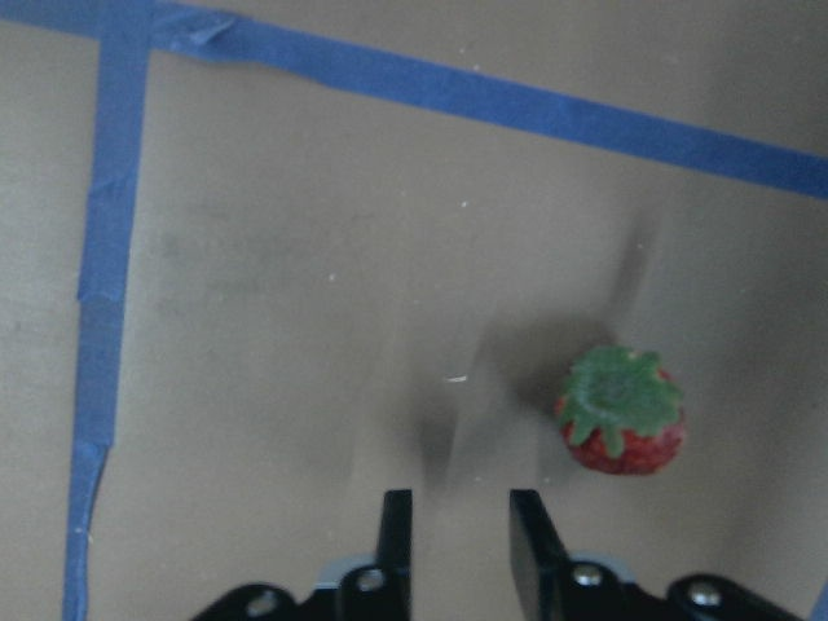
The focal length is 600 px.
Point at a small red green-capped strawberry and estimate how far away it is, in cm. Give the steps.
Location: (619, 414)
Edge pixels: (620, 347), (620, 474)
Size in the image = 474 - 347 = 127 px
Actual size: about 3.3 cm
Distance = focal length * actual size / size in the image = 600 * 3.3 / 127 = 15.6 cm
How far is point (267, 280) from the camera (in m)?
0.15
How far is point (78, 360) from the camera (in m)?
0.15
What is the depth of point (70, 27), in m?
0.13
